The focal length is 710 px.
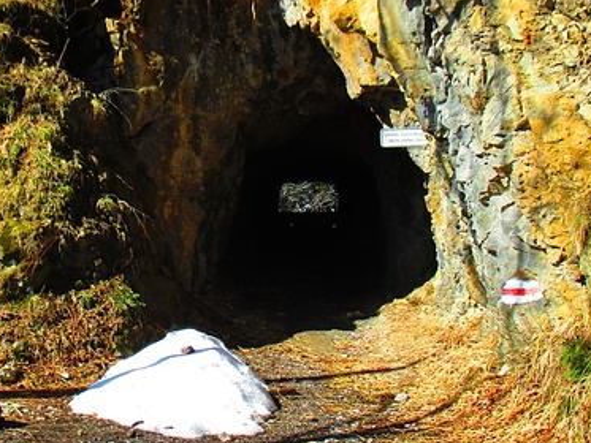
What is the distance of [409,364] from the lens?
22.7ft

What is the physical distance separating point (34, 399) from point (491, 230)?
3.91 metres

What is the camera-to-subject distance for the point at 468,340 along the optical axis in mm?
6926

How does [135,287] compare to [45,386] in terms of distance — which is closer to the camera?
[45,386]

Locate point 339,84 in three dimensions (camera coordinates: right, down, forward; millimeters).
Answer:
(602, -1893, 9761)

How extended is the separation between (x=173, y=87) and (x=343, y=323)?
360 cm

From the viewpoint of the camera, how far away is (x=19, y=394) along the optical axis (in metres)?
5.05

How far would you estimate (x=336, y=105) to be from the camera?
1043 cm

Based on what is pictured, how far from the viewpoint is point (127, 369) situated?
210 inches

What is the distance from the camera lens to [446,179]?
7487mm

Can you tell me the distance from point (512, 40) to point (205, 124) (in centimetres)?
433

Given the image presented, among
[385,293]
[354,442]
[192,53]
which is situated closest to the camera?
[354,442]

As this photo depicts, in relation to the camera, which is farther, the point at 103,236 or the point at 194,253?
the point at 194,253

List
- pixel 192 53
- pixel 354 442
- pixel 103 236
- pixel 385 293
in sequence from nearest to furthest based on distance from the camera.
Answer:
pixel 354 442, pixel 103 236, pixel 192 53, pixel 385 293

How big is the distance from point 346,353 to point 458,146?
245cm

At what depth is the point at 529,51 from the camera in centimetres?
551

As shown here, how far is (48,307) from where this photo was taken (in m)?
6.03

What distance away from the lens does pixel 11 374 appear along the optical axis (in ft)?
17.4

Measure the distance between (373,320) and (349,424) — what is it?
3994 millimetres

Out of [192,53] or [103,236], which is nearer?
[103,236]

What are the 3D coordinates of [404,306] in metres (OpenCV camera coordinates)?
(1.34, 1.05, 9.29)

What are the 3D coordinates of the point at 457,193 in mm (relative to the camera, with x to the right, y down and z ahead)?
(1505, -277, 6939)

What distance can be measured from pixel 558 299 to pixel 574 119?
1.28 meters
